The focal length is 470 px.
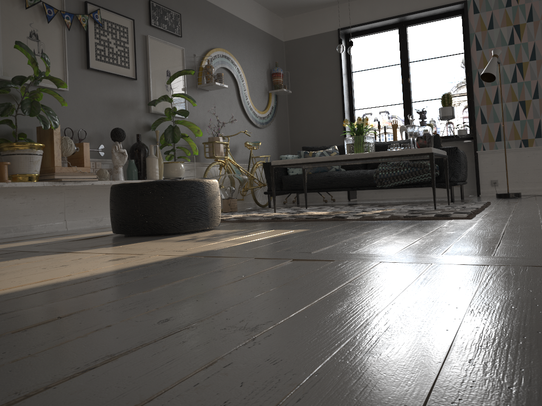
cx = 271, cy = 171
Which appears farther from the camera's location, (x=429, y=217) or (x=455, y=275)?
(x=429, y=217)

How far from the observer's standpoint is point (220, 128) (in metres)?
5.60

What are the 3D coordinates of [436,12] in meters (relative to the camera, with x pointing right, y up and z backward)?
(2.32, 2.22, -6.57)

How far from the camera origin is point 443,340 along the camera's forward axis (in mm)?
753

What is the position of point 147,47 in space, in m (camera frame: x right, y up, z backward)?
(-1.26, 1.27, -4.80)

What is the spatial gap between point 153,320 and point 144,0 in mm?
4519

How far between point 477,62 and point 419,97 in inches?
1261

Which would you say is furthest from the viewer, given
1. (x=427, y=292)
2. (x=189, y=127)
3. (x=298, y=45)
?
(x=298, y=45)

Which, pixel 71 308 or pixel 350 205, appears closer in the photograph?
pixel 71 308

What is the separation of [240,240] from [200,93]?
3.51 metres

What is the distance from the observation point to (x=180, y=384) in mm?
634

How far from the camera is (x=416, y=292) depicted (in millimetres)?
1085

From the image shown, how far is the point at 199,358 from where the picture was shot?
2.39 feet

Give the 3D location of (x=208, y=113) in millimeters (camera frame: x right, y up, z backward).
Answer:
(-755, 694, -5685)

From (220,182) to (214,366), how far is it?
437 centimetres

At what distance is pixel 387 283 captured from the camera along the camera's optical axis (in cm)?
120

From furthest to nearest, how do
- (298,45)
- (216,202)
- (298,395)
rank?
(298,45) → (216,202) → (298,395)

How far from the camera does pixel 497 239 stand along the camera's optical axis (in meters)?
1.89

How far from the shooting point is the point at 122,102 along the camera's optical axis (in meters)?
4.48

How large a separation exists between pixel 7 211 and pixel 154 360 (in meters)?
3.21

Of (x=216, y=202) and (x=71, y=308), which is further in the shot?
(x=216, y=202)

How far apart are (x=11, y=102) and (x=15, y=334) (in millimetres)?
3088

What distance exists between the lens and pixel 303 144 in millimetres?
7431
